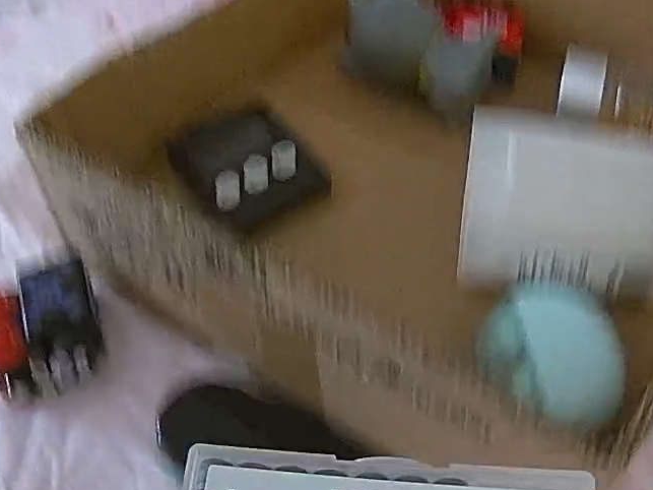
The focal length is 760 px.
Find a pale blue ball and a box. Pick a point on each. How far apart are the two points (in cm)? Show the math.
Pale blue ball: pixel (549, 343), depth ~ 25.1 cm
Box: pixel (296, 315), depth ~ 22.3 cm
Gap in the image plane ~ 8.2 cm
Depth gap = 25.1 - 22.3 = 2.8 cm
Straight-line distance = sqrt(gap in the image plane**2 + depth gap**2) = sqrt(8.2**2 + 2.8**2) = 8.7 cm
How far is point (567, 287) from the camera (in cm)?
27.1
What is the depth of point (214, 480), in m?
0.14
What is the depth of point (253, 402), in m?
0.27
